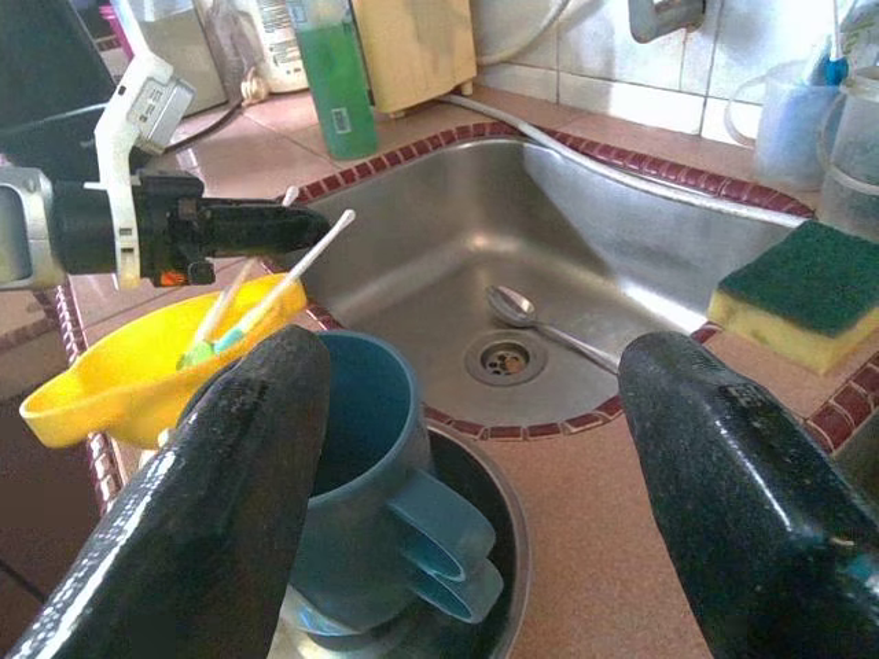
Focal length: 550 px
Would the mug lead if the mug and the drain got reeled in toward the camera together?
yes
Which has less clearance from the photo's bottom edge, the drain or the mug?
the mug
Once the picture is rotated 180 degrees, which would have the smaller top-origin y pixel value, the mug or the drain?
the mug
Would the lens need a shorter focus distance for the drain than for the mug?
no
